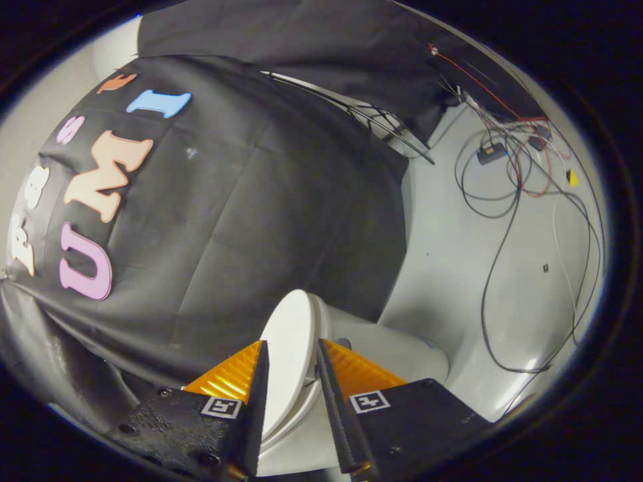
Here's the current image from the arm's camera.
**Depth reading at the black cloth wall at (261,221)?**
51.1 centimetres.

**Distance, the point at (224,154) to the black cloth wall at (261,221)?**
24.0 centimetres.

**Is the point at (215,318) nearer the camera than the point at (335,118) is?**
Yes.

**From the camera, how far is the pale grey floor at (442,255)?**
47.6 centimetres.

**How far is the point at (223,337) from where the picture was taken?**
48.7 centimetres.

